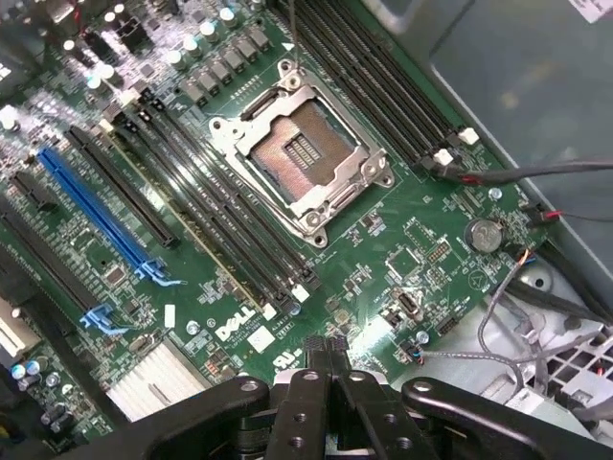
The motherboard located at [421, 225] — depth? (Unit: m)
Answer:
0.237 metres
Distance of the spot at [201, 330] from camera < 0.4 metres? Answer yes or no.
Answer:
yes
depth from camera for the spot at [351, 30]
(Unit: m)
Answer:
0.235 metres
